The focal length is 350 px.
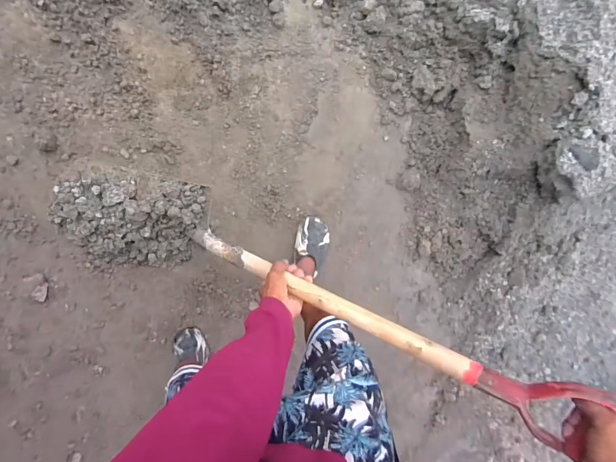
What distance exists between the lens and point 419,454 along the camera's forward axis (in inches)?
55.33

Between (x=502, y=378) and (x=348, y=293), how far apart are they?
0.77 m

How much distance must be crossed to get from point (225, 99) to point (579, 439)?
120.6 cm

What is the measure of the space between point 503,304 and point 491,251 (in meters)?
0.23

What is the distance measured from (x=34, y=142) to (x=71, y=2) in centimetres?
44.2

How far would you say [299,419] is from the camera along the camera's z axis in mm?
556

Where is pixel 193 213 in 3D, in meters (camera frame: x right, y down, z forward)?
(-0.251, -0.036, 0.760)

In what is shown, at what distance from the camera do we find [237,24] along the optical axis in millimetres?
1188

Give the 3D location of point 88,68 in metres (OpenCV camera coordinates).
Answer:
(-0.707, -0.518, 1.134)

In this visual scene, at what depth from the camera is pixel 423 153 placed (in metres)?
1.25

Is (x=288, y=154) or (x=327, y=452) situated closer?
(x=327, y=452)

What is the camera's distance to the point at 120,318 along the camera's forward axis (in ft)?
3.86

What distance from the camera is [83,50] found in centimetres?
112.7

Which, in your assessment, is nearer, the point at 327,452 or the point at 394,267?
the point at 327,452

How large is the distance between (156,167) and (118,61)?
35.2 centimetres

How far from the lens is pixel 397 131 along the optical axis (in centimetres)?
125.4

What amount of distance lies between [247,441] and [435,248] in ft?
3.58

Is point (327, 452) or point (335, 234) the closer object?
point (327, 452)

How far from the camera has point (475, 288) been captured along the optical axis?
4.366ft

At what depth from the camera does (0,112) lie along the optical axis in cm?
109.2

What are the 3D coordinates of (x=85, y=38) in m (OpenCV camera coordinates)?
(-0.704, -0.605, 1.121)
